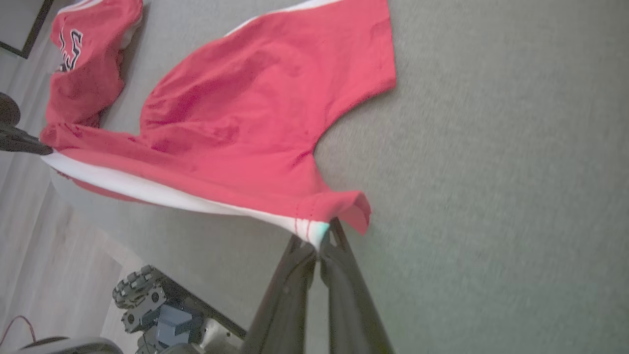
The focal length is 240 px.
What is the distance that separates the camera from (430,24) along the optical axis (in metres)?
0.244

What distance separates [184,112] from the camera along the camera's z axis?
0.974 ft

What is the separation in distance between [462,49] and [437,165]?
0.390 feet

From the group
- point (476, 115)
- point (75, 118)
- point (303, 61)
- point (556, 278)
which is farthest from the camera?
point (75, 118)

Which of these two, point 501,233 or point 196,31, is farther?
point 196,31

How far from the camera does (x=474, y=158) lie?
8.21 inches

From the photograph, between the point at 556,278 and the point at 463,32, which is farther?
the point at 463,32

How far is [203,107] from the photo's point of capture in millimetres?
293

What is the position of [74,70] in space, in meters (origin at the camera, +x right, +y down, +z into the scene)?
(-0.353, -0.186, 0.336)

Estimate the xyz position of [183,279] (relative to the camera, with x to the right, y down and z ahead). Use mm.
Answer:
(-174, 110, 317)

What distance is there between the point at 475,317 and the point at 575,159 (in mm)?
152

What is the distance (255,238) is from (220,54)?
8.80 inches

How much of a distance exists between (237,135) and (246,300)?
0.622 ft

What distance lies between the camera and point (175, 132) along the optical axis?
11.09 inches

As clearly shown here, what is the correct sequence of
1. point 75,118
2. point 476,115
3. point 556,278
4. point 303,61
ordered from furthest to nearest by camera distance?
point 75,118 → point 303,61 → point 476,115 → point 556,278

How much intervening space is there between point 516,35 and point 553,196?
155 millimetres

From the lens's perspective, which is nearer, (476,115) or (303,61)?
(476,115)

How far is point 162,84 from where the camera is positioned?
0.298 m

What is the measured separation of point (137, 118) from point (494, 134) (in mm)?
467

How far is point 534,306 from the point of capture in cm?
18.2

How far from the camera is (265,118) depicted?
10.65 inches

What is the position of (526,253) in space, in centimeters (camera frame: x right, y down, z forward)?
(16.9, 4.6, 18.8)

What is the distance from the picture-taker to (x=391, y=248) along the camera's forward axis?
22.1 cm
